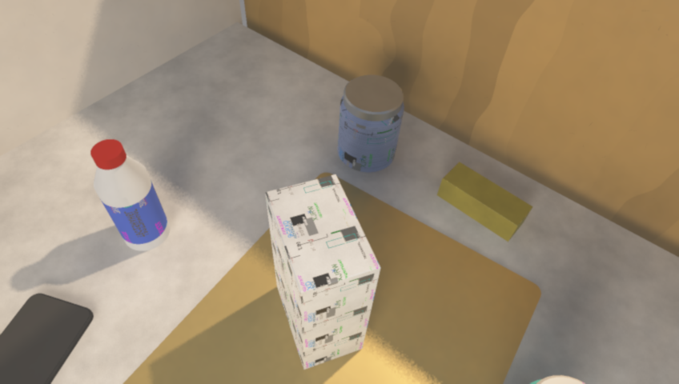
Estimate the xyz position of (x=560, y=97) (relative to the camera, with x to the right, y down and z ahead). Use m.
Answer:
(0.282, -0.121, 0.603)

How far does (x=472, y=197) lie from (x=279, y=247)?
0.949 feet

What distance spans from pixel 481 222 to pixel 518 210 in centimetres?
4.9

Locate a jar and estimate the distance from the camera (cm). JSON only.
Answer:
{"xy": [370, 122], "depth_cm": 58.0}

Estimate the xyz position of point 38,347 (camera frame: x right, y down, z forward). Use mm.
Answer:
(-305, 158, 477)

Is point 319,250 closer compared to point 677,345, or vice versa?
point 319,250

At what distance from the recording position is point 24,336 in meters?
0.484

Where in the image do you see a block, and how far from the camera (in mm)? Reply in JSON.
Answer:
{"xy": [484, 201], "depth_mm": 586}

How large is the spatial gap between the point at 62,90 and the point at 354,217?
20.32 inches

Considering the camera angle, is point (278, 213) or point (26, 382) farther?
point (26, 382)

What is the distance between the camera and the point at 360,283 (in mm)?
371

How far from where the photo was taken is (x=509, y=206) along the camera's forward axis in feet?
1.910

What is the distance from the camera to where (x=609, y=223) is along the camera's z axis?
0.618m

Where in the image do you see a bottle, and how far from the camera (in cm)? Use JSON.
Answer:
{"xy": [129, 196], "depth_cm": 48.6}

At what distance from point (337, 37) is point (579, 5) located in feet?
1.251

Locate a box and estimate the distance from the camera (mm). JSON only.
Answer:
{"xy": [322, 268], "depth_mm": 359}

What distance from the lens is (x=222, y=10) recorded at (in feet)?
2.709

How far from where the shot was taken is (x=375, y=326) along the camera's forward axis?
51.4 centimetres

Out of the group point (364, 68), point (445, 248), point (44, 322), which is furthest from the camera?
point (364, 68)

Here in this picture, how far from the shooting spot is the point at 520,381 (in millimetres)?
486

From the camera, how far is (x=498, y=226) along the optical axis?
58.8 centimetres
